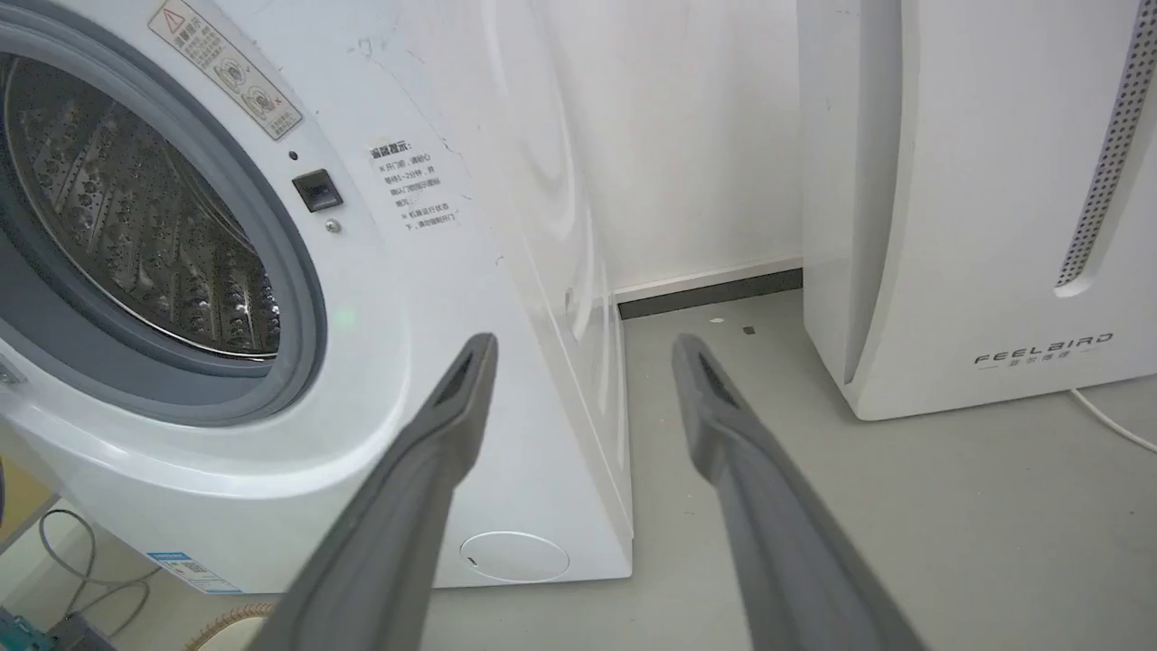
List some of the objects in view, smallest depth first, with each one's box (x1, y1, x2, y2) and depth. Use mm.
1. white air purifier: [799, 0, 1157, 420], 357 mm
2. white washing machine: [0, 0, 633, 593], 382 mm

